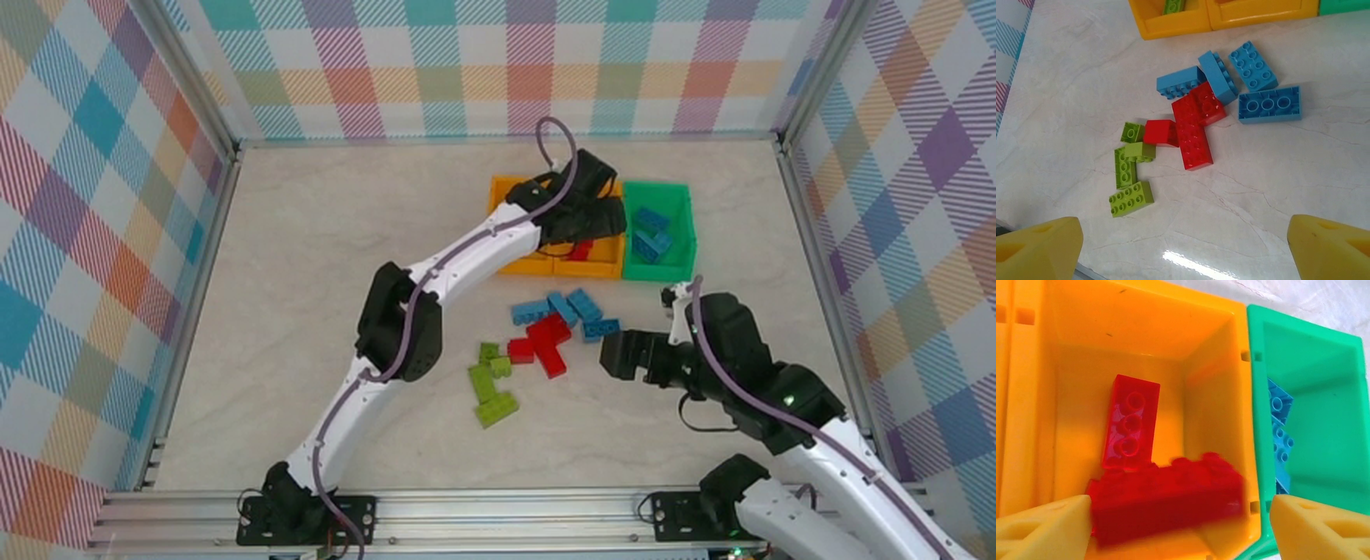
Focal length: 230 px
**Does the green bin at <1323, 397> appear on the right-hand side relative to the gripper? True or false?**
true

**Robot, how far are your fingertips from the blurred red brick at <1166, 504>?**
0.7 centimetres

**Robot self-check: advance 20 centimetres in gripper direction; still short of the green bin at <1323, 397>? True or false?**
false

